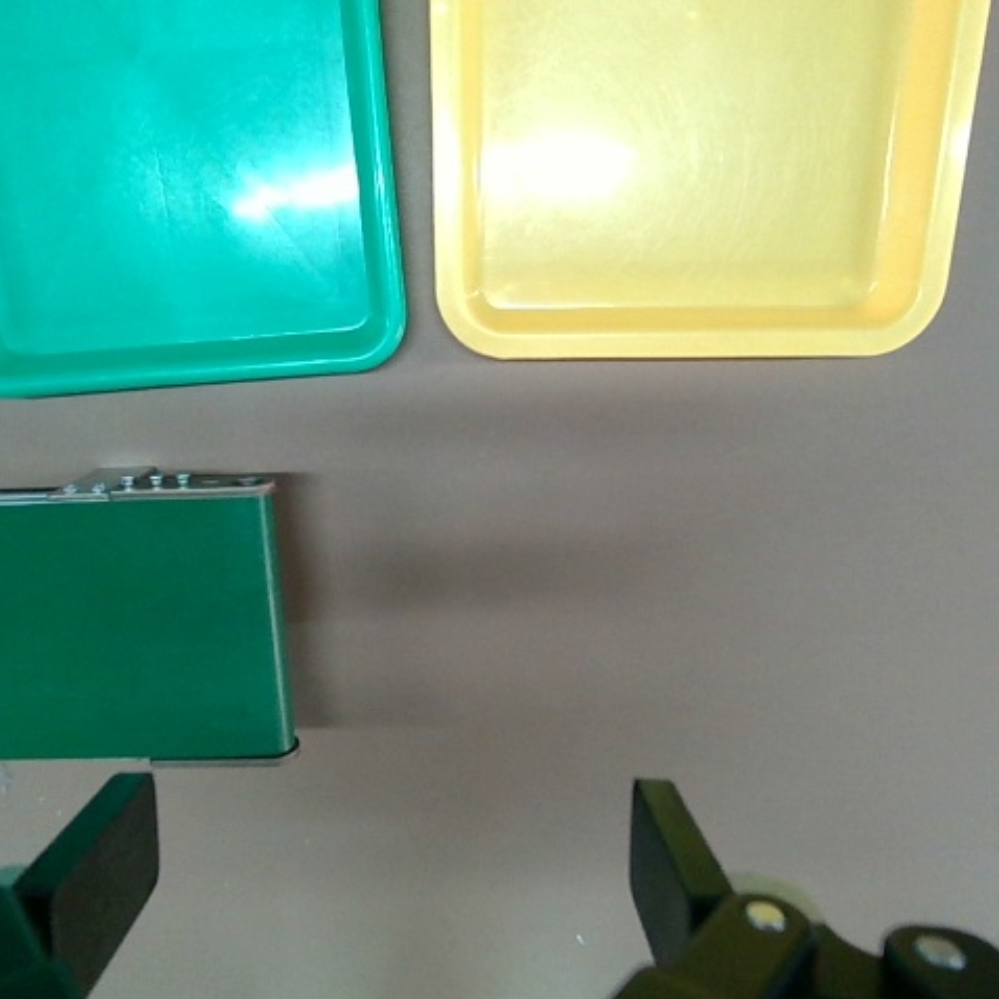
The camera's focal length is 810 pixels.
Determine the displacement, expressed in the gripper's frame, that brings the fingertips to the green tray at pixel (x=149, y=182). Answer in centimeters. Left: 15.2 cm, up: 20.1 cm, forward: 29.8 cm.
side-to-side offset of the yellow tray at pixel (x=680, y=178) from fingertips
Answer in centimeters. Right: 13.4 cm.
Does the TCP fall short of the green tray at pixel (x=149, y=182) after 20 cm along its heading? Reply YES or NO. YES.
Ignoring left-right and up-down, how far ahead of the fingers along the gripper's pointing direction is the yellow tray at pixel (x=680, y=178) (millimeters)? ~288 mm.
